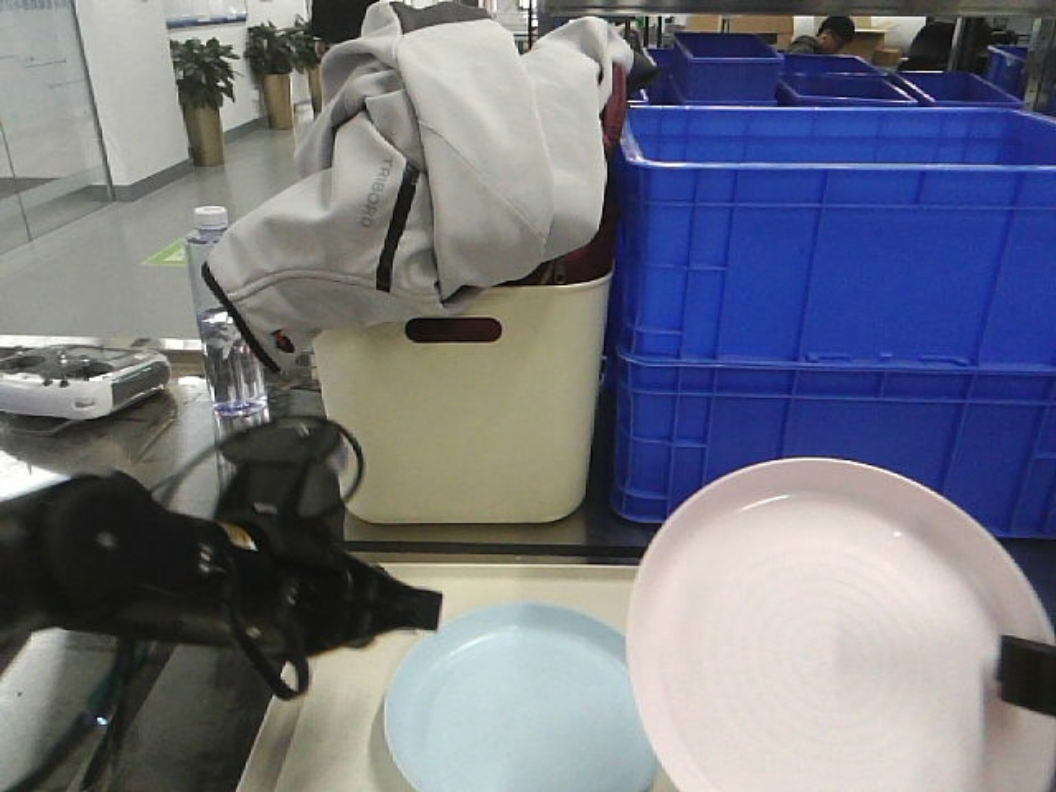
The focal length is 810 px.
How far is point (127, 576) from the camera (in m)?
0.311
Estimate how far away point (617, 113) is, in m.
0.685
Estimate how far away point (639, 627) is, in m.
0.386
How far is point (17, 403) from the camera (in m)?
0.873
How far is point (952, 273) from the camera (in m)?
0.623
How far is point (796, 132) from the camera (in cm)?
87.6
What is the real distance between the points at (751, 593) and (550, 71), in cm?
41.5
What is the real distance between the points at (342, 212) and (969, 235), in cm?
46.0
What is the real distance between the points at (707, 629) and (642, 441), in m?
0.320
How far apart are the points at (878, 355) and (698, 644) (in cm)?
37.0
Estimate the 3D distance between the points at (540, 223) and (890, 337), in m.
0.310
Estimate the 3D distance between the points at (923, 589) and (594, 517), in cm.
38.7
